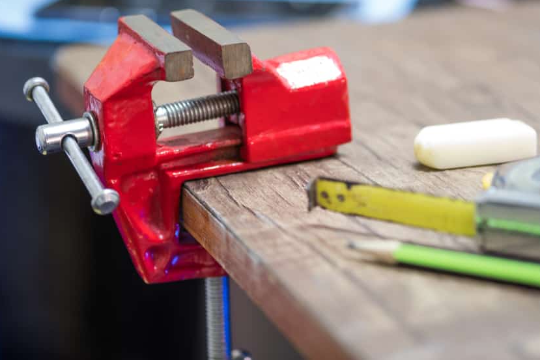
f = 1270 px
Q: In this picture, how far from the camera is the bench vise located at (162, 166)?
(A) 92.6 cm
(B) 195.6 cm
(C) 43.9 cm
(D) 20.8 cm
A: (C)
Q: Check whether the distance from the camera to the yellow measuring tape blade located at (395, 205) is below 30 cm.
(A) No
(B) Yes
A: (A)
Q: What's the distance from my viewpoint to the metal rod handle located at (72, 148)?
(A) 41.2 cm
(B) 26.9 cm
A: (A)
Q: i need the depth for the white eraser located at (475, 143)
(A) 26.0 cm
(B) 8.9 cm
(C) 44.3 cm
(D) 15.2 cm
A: (C)
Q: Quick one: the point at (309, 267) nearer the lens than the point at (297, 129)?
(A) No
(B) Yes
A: (B)
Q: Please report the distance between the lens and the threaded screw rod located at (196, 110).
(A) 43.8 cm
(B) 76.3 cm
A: (A)
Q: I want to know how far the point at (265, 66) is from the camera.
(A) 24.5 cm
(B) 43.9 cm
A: (B)
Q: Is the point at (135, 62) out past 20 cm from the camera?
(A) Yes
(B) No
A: (A)
